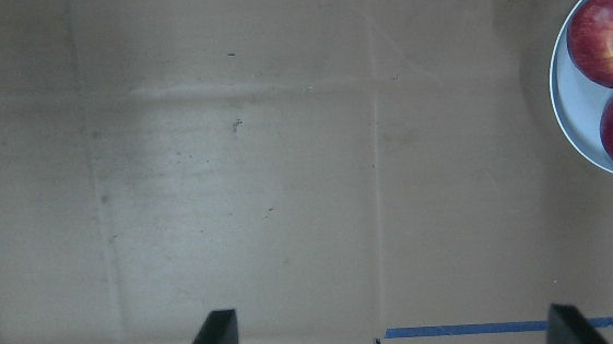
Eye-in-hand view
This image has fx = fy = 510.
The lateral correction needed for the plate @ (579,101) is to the right.
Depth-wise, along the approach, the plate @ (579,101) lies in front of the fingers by 0.283 metres.
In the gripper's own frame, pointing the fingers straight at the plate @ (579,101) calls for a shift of 0.180 metres to the right and 0.061 metres up.
